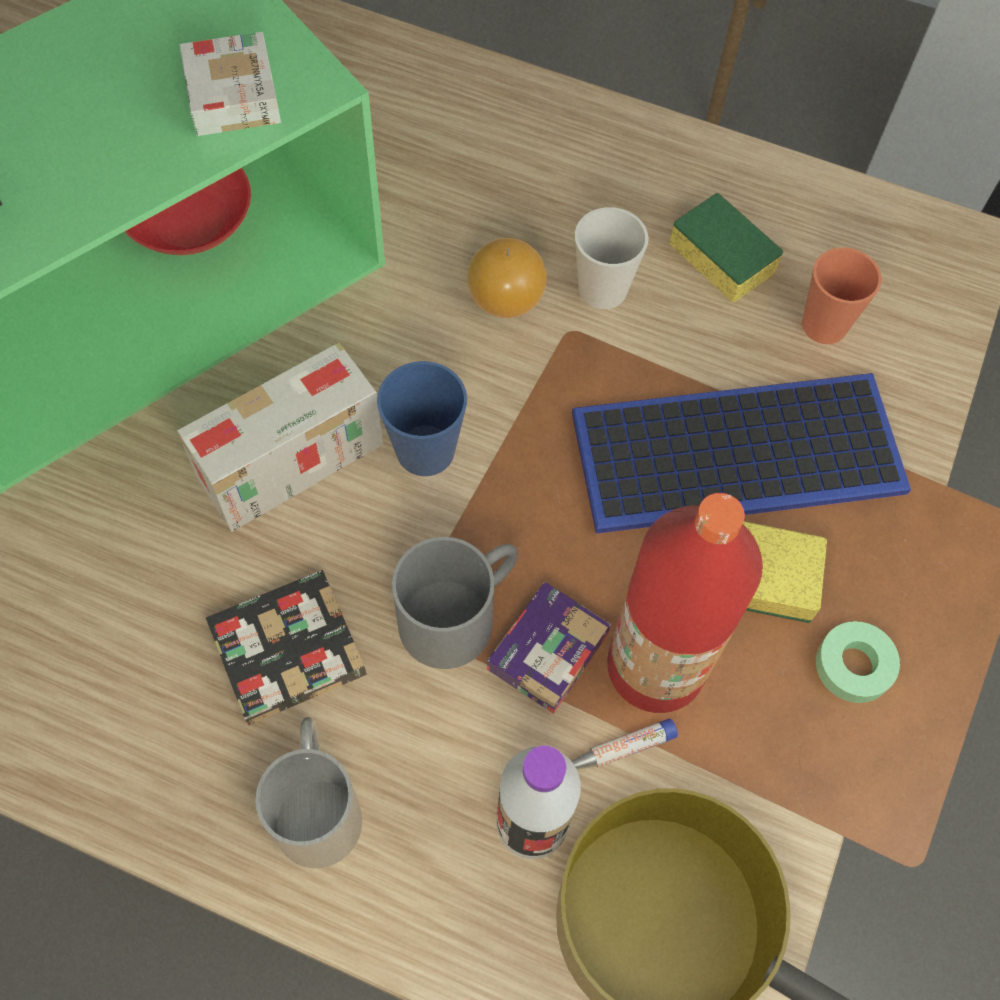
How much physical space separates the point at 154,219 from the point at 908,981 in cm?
149.3

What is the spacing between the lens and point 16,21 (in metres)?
1.414

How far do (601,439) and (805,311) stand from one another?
9.98 inches

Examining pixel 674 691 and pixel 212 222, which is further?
pixel 212 222

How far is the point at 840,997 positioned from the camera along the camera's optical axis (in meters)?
0.880

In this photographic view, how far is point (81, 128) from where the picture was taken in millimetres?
1033

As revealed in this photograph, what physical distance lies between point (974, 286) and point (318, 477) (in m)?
0.703

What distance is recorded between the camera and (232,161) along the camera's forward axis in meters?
1.021

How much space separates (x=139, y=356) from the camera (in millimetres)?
1211

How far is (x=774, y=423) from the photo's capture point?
1.185m

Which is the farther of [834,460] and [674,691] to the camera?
[834,460]

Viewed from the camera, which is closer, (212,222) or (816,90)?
(212,222)

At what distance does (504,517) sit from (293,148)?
46.0 cm

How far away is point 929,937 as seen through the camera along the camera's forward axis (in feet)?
6.080

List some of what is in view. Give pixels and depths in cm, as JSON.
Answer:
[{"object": "pot", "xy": [677, 905], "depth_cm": 99.8}, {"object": "keyboard", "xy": [738, 450], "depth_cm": 116.9}]

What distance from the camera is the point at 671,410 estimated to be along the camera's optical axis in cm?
118.6

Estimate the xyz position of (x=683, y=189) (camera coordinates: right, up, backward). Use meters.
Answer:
(0.197, 0.334, -1.328)

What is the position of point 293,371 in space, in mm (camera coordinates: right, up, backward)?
(-184, 115, -1101)
